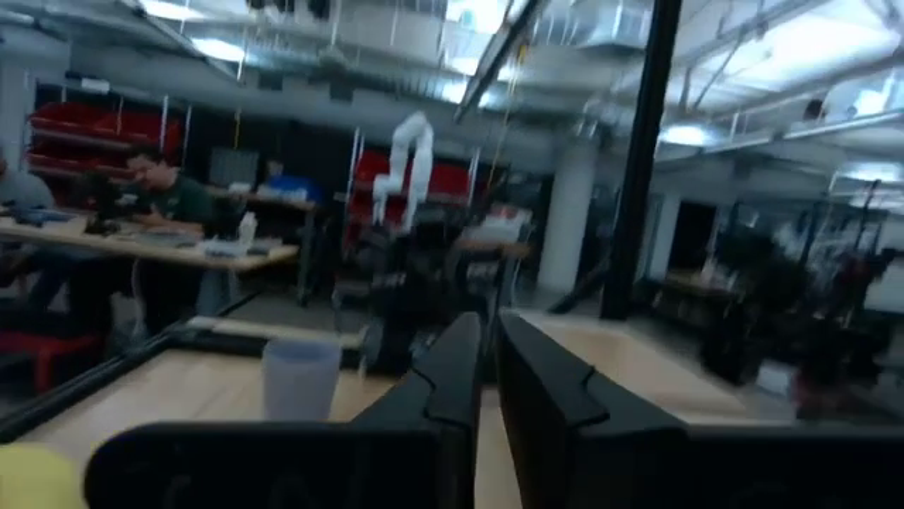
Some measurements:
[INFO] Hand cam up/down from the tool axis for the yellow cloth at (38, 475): Down.
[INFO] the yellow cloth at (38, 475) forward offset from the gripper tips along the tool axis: 0.141 meters.
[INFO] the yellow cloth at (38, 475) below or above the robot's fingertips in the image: Below.
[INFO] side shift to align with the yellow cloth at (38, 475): 0.292 meters to the left.
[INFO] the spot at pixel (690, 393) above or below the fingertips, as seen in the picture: Below.
